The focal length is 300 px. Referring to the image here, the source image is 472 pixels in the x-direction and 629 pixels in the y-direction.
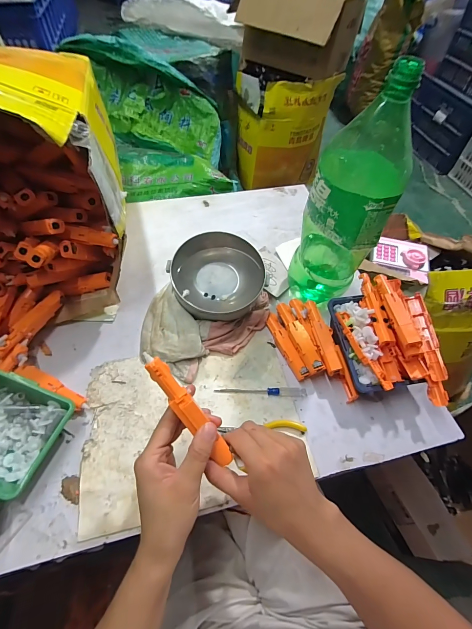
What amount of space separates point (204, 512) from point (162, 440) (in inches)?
5.45

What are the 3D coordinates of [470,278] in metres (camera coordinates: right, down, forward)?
(0.387, -0.059, 0.493)

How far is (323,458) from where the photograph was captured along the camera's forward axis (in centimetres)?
37.8

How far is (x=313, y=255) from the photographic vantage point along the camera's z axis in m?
0.528

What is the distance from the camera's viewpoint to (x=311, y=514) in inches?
10.44

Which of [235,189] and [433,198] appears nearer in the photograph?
[235,189]

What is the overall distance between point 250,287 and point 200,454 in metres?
0.274

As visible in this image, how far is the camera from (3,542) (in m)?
0.310

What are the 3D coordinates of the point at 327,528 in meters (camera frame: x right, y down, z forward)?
(0.082, 0.192, 0.268)

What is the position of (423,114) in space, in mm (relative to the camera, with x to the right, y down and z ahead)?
(1129, -1202, 1794)

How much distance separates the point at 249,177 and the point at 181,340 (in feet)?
2.887

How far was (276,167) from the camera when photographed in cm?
109.3

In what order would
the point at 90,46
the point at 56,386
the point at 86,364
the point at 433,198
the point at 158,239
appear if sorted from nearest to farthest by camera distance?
the point at 56,386 < the point at 86,364 < the point at 158,239 < the point at 90,46 < the point at 433,198

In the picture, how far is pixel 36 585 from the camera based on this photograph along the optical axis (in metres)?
0.534

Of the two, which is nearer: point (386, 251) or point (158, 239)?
point (158, 239)

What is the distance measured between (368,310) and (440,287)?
176 millimetres

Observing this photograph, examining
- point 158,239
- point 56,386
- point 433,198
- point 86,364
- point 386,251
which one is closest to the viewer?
point 56,386

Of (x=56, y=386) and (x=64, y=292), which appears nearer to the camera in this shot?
(x=56, y=386)

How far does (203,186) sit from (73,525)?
0.653m

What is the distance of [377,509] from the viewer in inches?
35.08

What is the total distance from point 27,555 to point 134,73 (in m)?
1.085

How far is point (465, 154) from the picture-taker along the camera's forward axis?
5.340ft

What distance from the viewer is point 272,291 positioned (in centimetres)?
51.5
